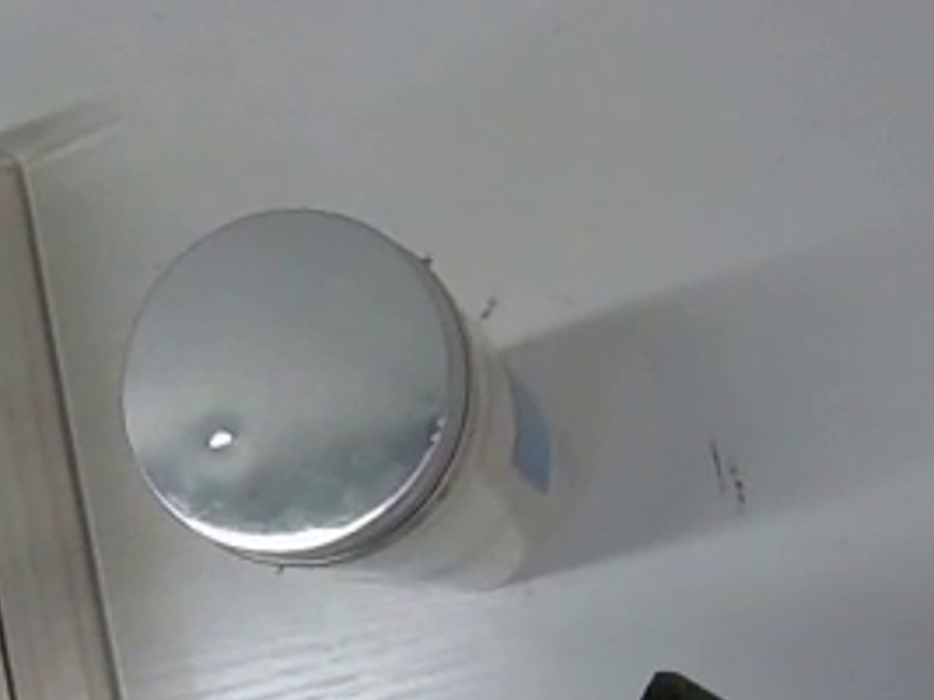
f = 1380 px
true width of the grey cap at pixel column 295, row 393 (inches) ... 2
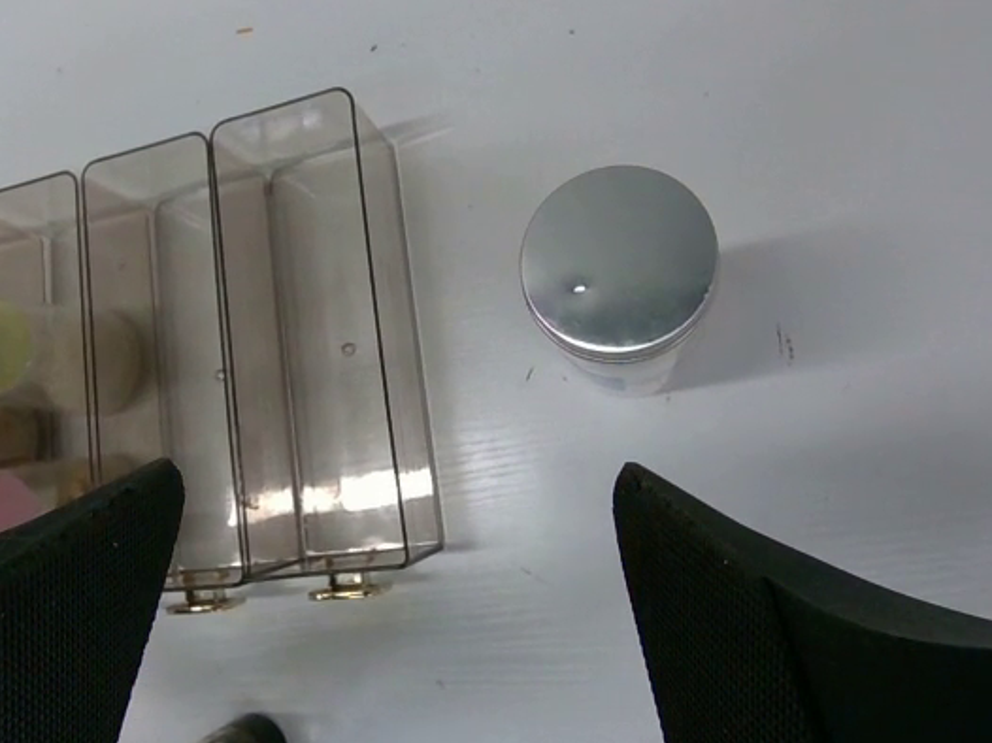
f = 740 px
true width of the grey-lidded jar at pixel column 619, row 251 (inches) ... 2
